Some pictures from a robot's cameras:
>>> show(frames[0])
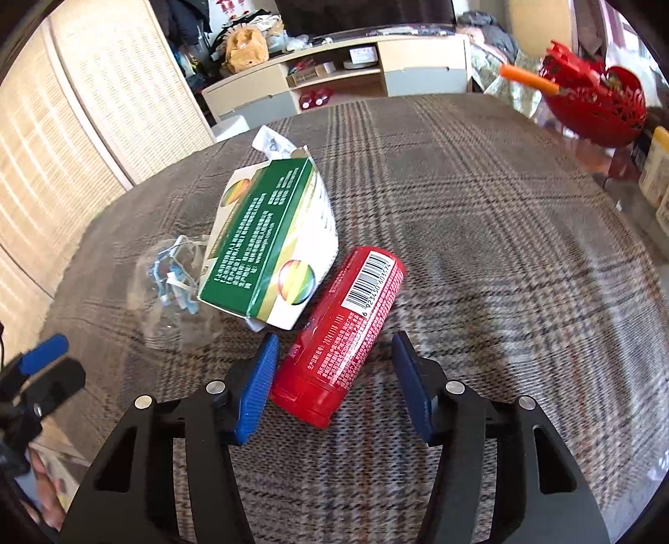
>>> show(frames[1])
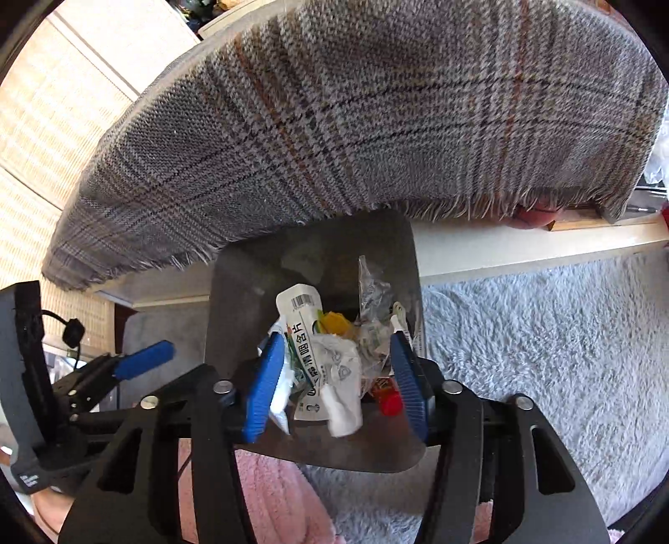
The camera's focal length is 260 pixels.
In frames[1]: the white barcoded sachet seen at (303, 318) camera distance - 29 cm
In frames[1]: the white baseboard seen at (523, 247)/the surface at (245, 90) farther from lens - the white baseboard seen at (523, 247)
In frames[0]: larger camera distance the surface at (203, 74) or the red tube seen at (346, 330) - the surface at (203, 74)
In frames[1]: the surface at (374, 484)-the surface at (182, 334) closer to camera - the surface at (374, 484)
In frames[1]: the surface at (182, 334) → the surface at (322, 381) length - 44 cm
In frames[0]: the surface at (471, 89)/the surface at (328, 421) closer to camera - the surface at (328, 421)
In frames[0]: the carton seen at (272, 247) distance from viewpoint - 11 cm
